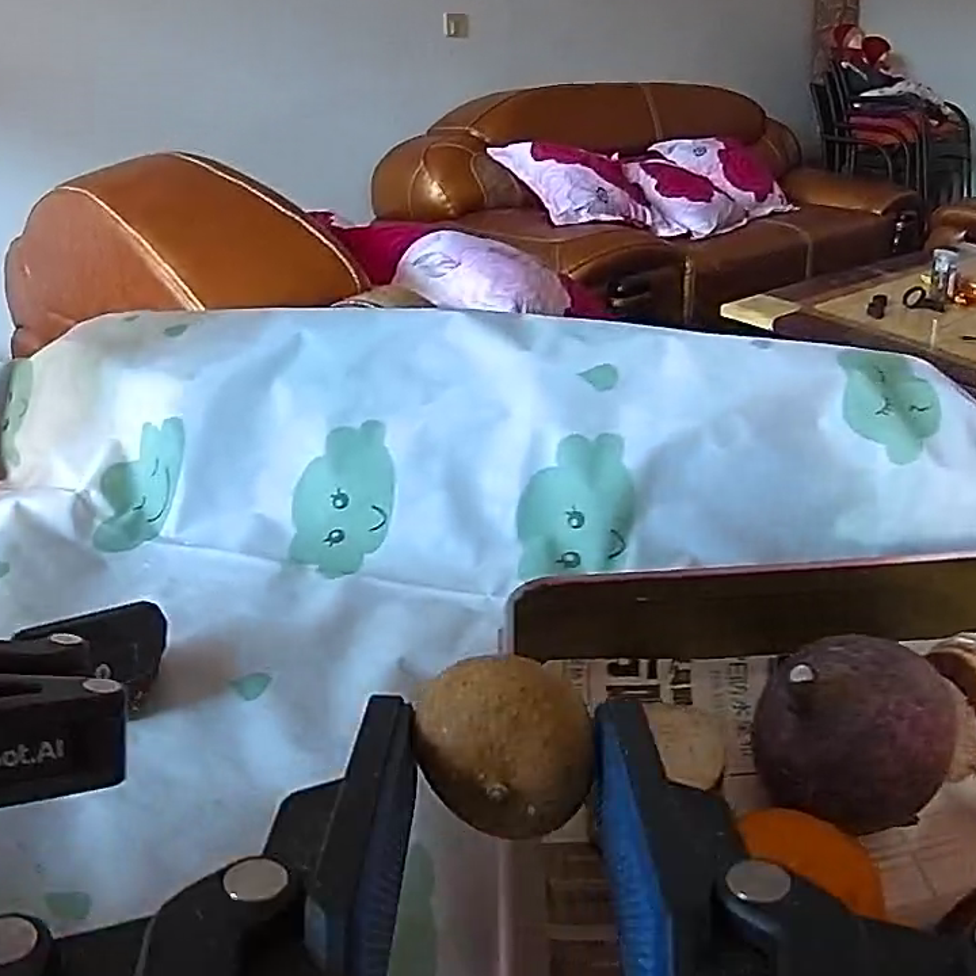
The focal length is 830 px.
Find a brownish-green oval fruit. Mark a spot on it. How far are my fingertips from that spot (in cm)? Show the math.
Where the fingertips would meet: at (503, 736), depth ≈ 12.9 cm
Brownish-green oval fruit: at (504, 774), depth ≈ 10.9 cm
Forward = object depth - fingertip depth = 10.9 - 12.9 = -2.0 cm
Right of the fingertips ≈ 0.0 cm
Down from the fingertips ≈ 0.0 cm
Distance = sqrt(forward^2 + right^2 + down^2) = sqrt((-2.0)^2 + 0.0^2 + 0.0^2) = 2.0 cm
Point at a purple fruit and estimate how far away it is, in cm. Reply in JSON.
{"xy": [861, 734], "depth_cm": 16.5}
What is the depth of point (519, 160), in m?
2.388
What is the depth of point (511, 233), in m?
2.147
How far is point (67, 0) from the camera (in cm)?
175.7
